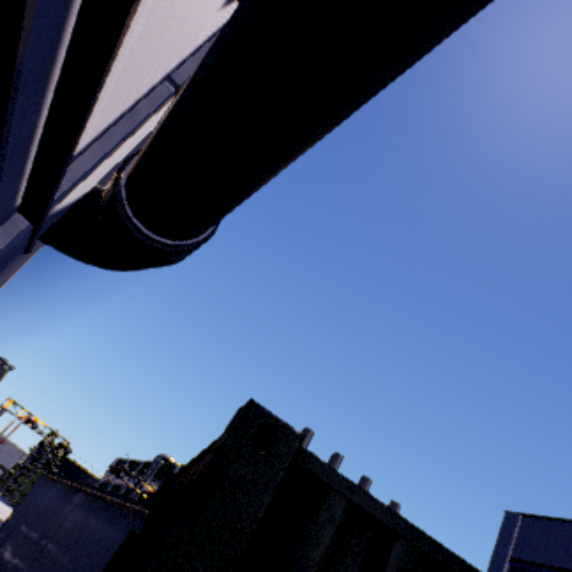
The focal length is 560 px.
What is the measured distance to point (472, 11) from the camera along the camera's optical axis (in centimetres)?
270

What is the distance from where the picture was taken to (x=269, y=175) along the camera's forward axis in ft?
14.5

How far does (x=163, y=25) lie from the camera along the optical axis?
4.75m

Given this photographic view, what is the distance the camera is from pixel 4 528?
60.3 feet

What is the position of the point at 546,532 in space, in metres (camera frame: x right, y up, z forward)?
(12.97, -12.10, 28.71)

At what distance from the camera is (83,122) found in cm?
383

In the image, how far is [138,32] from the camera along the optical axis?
4289mm

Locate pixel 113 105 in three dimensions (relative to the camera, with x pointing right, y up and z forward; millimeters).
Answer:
(-1722, 1838, 5584)

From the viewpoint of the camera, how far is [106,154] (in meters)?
6.37

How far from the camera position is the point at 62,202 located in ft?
20.1

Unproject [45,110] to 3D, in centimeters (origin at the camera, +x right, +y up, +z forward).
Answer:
(-167, 124, 388)

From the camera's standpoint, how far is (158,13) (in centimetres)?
431
